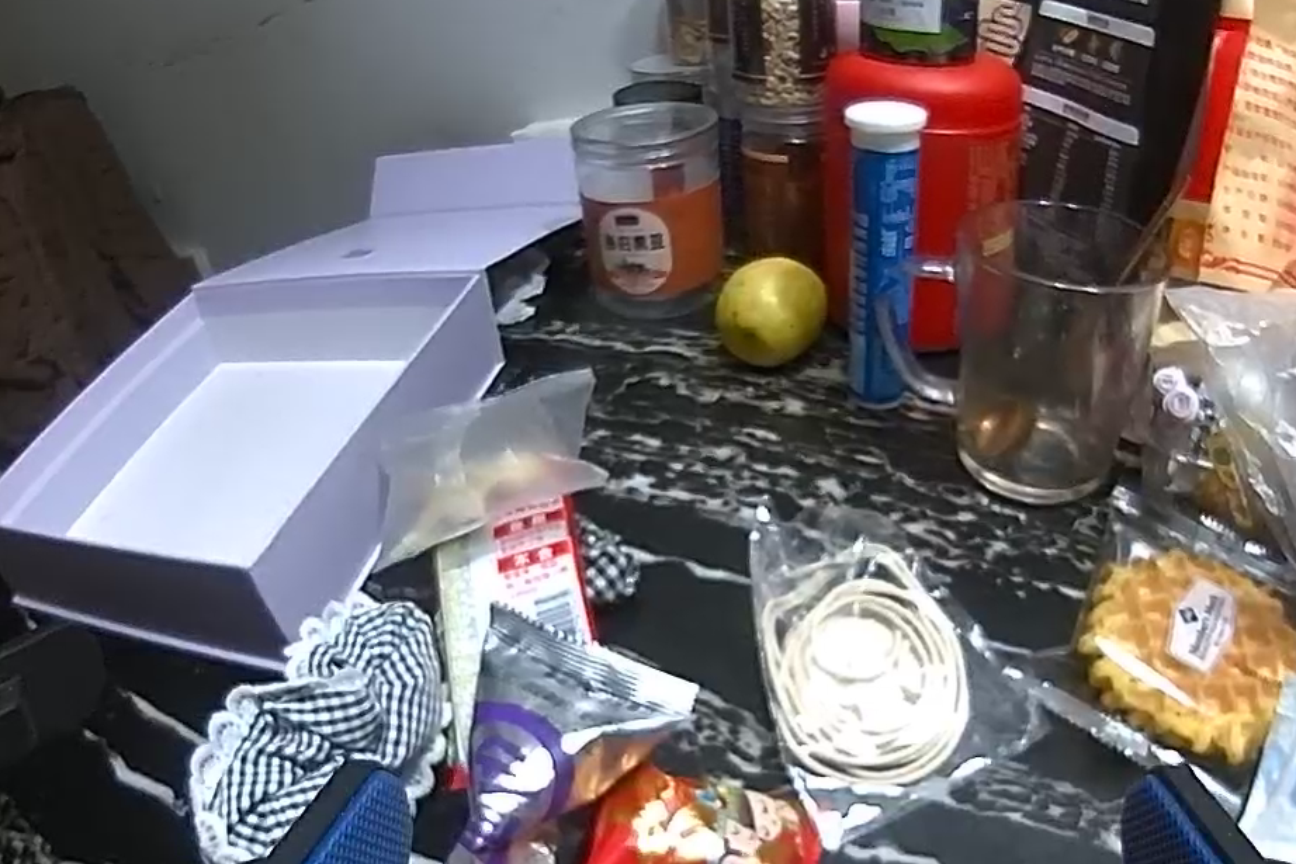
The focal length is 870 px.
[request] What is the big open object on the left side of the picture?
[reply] It is an empty pale lavender box with its lid folded back.
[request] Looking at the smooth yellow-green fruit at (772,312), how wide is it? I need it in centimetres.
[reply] 5.7
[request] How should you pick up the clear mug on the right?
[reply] Grip it gently by the handle and keep it upright, since it looks breakable and has a spoon inside.
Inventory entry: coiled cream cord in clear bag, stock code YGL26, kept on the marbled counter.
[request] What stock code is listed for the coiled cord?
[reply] The coiled cord's stock code is YGL26.
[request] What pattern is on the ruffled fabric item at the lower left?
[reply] Black and white gingham checks
